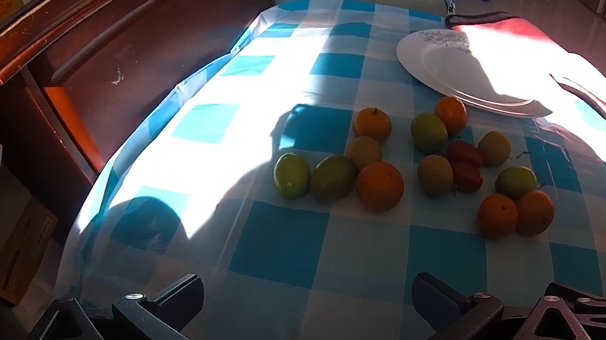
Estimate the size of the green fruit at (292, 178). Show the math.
True span ≈ 3.3 cm
Endpoints: (292, 153), (292, 199)
Span in pixels = 199 - 153 = 46 px
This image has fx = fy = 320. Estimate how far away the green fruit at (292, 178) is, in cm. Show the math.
Distance from the camera = focal length * true span / span in pixels = 320 * 3.3 / 46 = 23.0 cm
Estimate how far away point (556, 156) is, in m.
0.236
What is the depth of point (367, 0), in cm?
46.7
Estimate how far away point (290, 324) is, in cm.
17.7
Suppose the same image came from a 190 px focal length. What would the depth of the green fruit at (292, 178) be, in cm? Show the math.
Distance from the camera = focal length * true span / span in pixels = 190 * 3.3 / 46 = 13.6 cm
